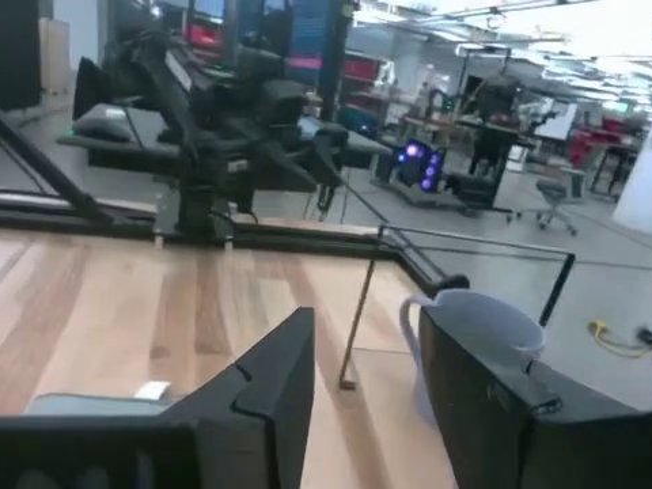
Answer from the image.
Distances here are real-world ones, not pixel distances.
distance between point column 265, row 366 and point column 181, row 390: 37.4 centimetres.
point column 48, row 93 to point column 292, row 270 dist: 502.2 centimetres.
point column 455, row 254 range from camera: 356.5 centimetres.
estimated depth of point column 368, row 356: 43.5 centimetres.
